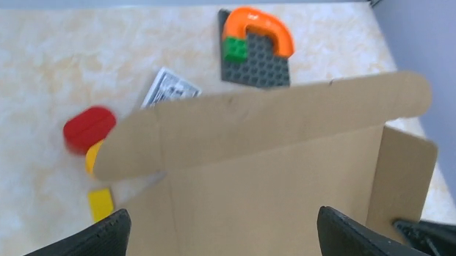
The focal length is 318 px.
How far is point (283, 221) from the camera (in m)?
0.334
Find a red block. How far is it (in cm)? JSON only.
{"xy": [89, 129], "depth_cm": 36.6}
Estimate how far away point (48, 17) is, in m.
0.407
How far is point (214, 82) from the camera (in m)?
0.492
